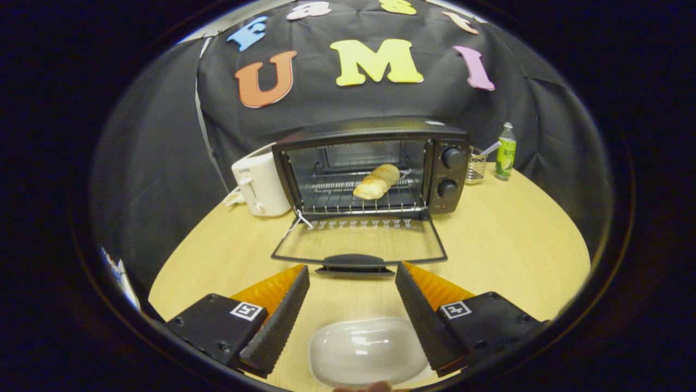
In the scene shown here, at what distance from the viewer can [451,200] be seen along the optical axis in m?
0.276

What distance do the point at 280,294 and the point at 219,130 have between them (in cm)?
91.7

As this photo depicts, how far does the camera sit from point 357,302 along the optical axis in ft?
0.667

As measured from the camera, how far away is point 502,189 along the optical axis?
0.363 m

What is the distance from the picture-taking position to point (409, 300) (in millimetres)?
101

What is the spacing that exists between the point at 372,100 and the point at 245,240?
636mm

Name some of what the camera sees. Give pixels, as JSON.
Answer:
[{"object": "bread", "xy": [377, 182]}]

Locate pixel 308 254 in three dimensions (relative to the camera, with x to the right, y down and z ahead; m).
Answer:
(-0.075, 0.101, 0.289)

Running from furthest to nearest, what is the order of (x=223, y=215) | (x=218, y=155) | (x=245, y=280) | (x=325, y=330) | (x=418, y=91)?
1. (x=218, y=155)
2. (x=418, y=91)
3. (x=223, y=215)
4. (x=245, y=280)
5. (x=325, y=330)

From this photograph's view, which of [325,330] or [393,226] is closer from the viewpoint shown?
[325,330]

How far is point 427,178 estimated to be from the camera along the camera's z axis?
0.270m

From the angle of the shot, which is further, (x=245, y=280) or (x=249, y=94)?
(x=249, y=94)

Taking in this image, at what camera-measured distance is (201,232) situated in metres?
0.374

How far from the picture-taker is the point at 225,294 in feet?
0.697

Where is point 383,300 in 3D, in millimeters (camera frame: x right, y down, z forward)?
(41, 148, 202)

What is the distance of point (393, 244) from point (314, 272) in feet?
0.455

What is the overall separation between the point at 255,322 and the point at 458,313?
0.096 meters

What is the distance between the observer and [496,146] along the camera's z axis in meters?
0.312
